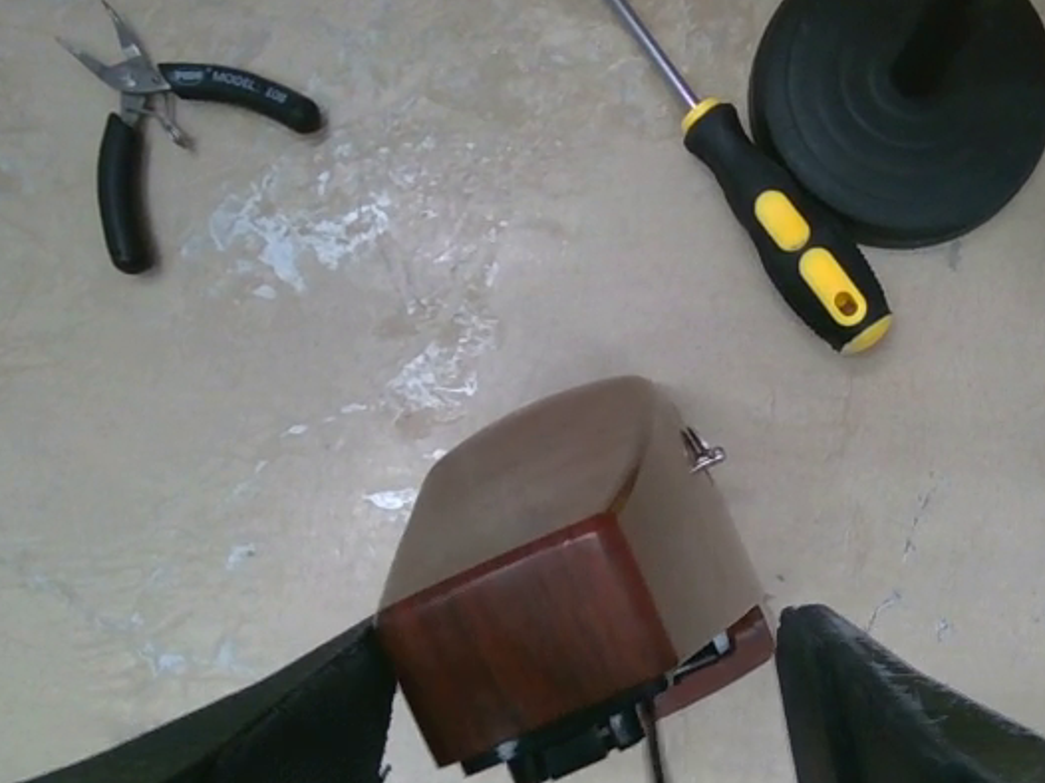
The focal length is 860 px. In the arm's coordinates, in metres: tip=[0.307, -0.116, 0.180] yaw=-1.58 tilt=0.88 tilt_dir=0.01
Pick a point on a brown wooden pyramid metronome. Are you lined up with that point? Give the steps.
Brown wooden pyramid metronome: at (573, 619)
Where the gripper would land if it went straight down: (601, 623)
Error right in the picture ≈ -0.002 m
Error up in the picture ≈ 0.004 m
Picture right, in the arm's axes = (cos(yaw), sin(yaw)) = (cos(-1.58), sin(-1.58)) = (-0.009, -1.000)
Picture up, in the arm's axes = (-sin(yaw), cos(yaw)) = (1.000, -0.009)
Move = error right × picture right + error up × picture up = -0.002 × (-0.009, -1.000) + 0.004 × (1.000, -0.009) = (0.004, 0.002) m
New position = tip + move = (0.307, -0.116) + (0.004, 0.002) = (0.311, -0.114) m
Length of the move = √(0.004² + 0.002²) = 0.004 m
Lined up (within 0.02 m)? 0.004 < 0.02, so yes
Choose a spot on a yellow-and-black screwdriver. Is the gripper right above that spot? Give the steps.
Yellow-and-black screwdriver: at (817, 267)
Where the gripper would land if it went straight down: (601, 623)
Error right in the picture ≈ 0.063 m
Error up in the picture ≈ 0.103 m
Picture right, in the arm's axes = (cos(yaw), sin(yaw)) = (cos(-1.58), sin(-1.58)) = (-0.009, -1.000)
Picture up, in the arm's axes = (-sin(yaw), cos(yaw)) = (1.000, -0.009)
Move = error right × picture right + error up × picture up = 0.063 × (-0.009, -1.000) + 0.103 × (1.000, -0.009) = (0.102, -0.064) m
New position = tip + move = (0.307, -0.116) + (0.102, -0.064) = (0.409, -0.180) m
Length of the move = √(0.102² + (-0.064)²) = 0.120 m
Lined up (within 0.02 m)? 0.120 ≥ 0.02, so no
